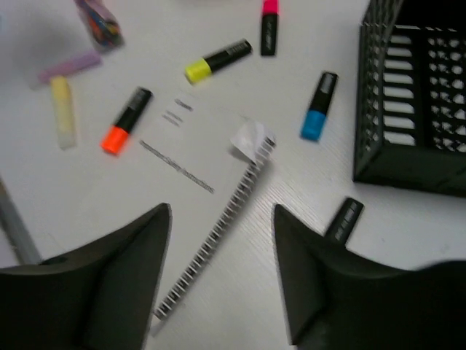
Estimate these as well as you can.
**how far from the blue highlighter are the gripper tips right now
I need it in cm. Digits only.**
26.3

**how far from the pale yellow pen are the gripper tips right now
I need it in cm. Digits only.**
35.7

